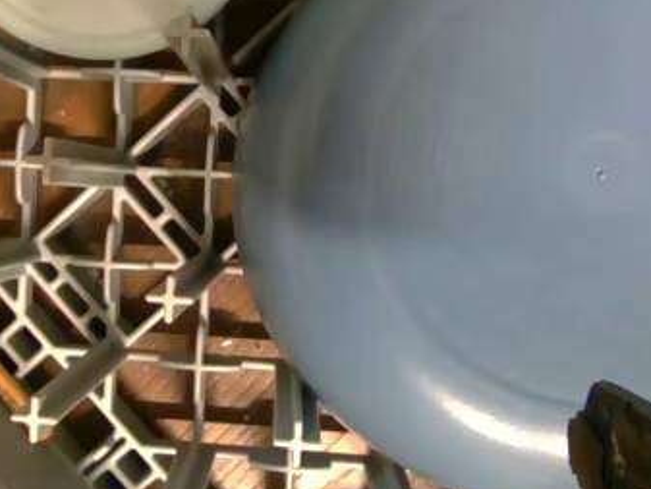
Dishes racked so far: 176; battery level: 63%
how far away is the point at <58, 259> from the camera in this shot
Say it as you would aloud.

twenty-four centimetres

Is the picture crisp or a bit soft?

It's a bit soft and grainy, without much fine detail.

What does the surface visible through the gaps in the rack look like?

It is brown with a wood-like look and lighter streaks near the bottom.

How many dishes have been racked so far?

So far, 176 dishes have been racked.

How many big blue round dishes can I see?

There is one big blue round dish.

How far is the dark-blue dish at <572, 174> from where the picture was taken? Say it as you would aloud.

sixteen centimetres

